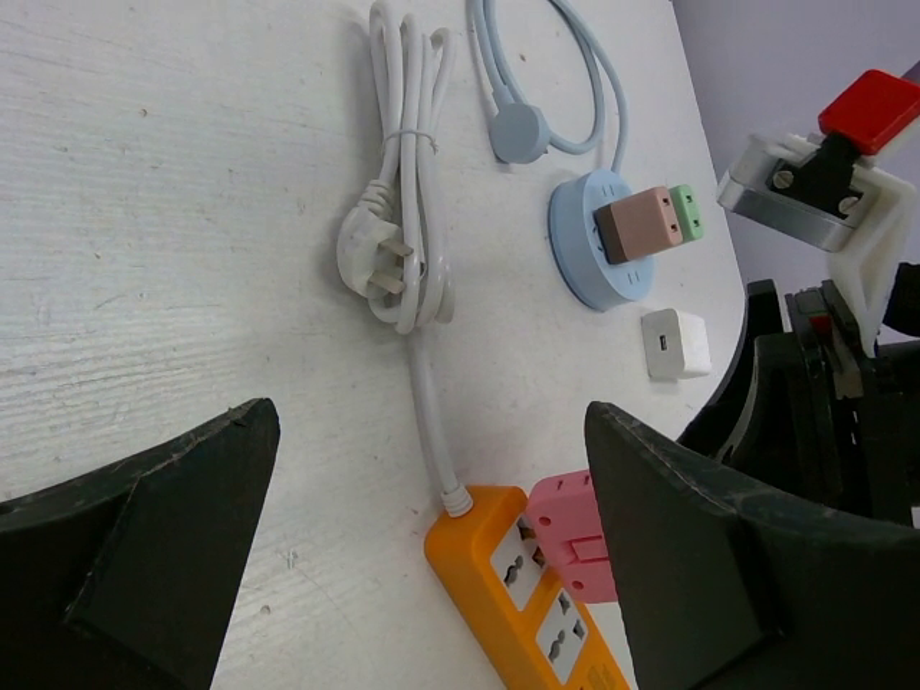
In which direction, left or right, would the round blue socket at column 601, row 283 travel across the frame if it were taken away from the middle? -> right
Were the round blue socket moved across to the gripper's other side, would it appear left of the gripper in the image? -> yes
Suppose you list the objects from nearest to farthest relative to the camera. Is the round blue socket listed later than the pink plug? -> yes
